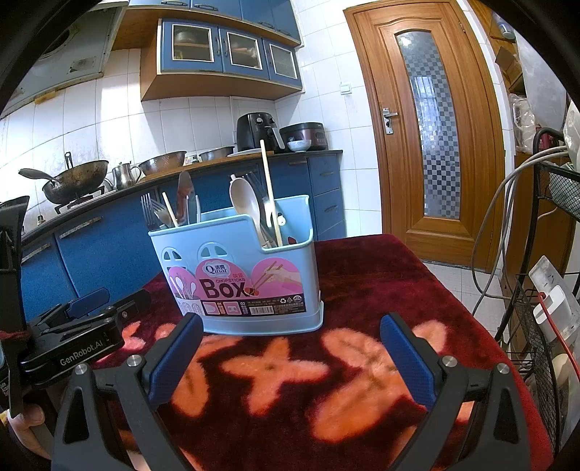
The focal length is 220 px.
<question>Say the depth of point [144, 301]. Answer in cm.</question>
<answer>16.3 cm.</answer>
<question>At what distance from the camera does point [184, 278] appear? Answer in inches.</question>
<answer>9.3 in.</answer>
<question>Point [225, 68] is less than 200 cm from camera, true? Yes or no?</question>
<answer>Yes.</answer>
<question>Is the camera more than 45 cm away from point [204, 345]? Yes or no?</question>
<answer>No.</answer>
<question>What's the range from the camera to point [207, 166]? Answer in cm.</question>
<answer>73.9 cm.</answer>
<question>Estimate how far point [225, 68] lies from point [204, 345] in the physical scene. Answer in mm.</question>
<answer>1303 mm.</answer>
